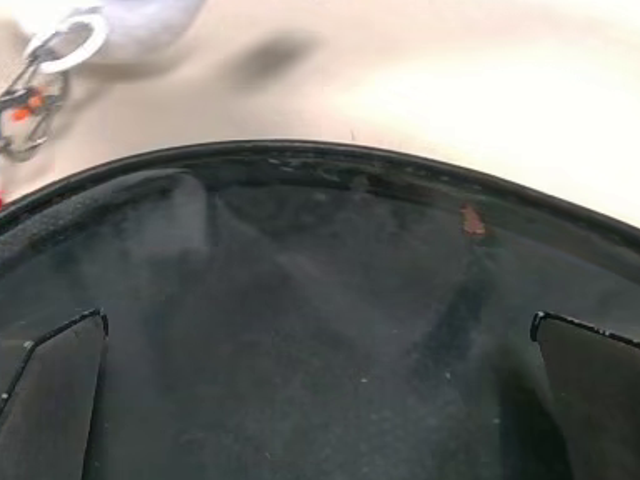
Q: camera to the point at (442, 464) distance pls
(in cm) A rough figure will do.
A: The depth is 10 centimetres.
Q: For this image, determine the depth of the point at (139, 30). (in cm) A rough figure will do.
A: The depth is 16 centimetres.
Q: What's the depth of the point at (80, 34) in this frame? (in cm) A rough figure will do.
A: The point at (80, 34) sits about 15 centimetres away.
